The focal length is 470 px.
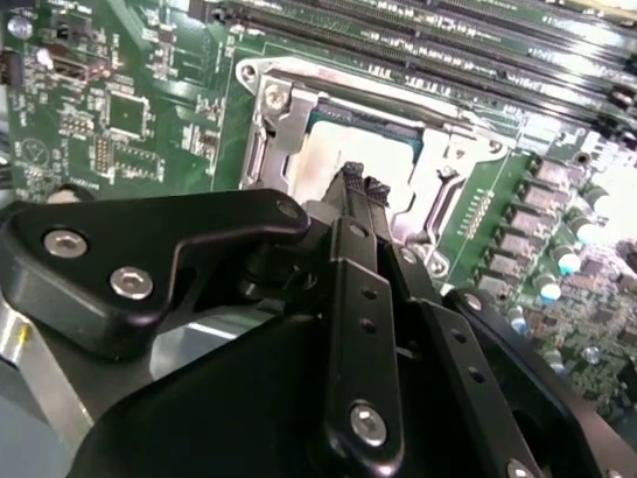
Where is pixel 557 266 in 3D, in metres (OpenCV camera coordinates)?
(0.098, 0.011, 0.189)

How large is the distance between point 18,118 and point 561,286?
238 mm

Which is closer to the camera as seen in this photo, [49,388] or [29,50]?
[49,388]

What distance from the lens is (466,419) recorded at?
7.3cm

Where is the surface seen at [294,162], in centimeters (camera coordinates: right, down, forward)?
(-0.9, -2.9, 17.5)

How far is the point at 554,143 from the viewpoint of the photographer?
167mm

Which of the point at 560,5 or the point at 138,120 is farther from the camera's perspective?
the point at 138,120

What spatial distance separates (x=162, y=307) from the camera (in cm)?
7.1

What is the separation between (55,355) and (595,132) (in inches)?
6.78

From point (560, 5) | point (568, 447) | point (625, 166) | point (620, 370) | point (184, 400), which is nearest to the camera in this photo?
point (184, 400)

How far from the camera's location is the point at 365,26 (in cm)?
15.3

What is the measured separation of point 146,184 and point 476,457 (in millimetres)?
171

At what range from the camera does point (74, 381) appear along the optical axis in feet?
0.21

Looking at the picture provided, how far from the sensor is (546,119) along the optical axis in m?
0.16

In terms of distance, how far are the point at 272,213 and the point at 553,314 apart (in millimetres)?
152

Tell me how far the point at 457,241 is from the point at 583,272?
5.3 cm

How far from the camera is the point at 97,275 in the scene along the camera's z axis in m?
0.07

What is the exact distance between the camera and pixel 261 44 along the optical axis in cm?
16.3

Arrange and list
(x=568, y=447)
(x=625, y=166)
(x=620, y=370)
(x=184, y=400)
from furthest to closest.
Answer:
(x=620, y=370)
(x=625, y=166)
(x=568, y=447)
(x=184, y=400)

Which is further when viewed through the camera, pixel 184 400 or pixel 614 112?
pixel 614 112

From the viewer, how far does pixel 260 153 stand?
0.18 metres

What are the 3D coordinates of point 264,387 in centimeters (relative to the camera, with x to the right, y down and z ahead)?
(-0.8, 2.2, 7.0)

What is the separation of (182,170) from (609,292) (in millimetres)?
185
